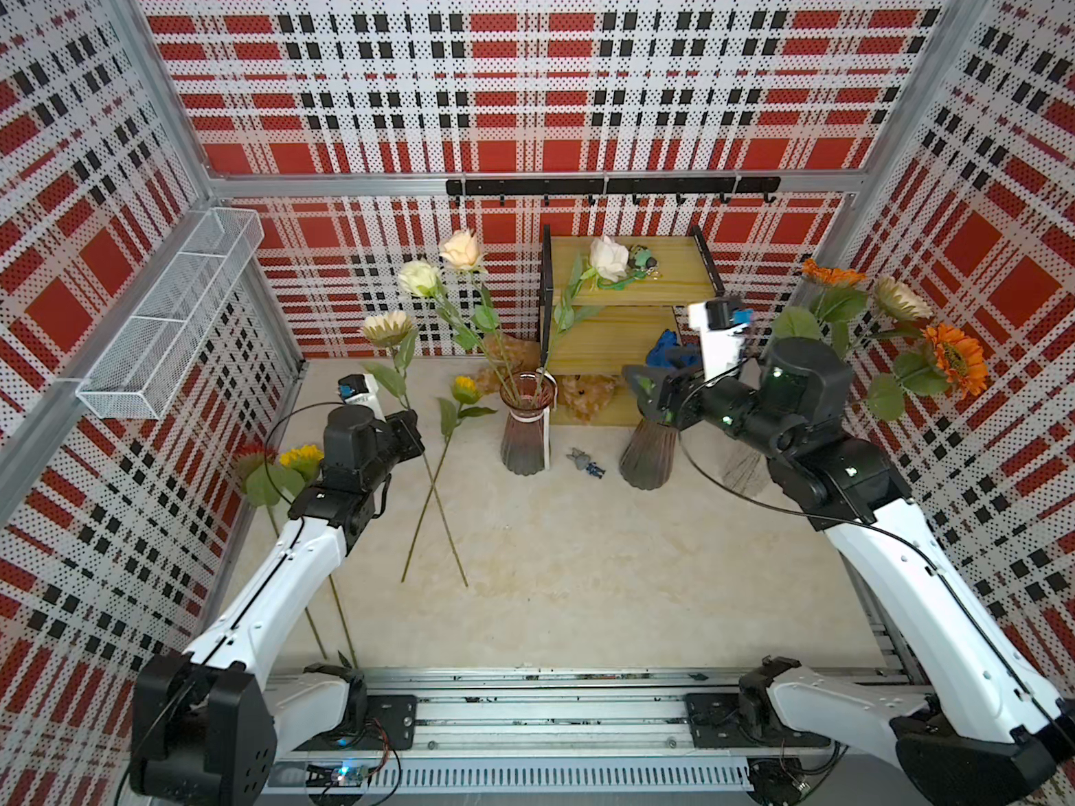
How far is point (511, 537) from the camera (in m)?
0.94
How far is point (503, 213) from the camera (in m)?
0.99
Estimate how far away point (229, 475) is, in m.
1.01
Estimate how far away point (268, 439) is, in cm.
114.8
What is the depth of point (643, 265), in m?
0.90
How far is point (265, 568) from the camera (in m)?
0.50
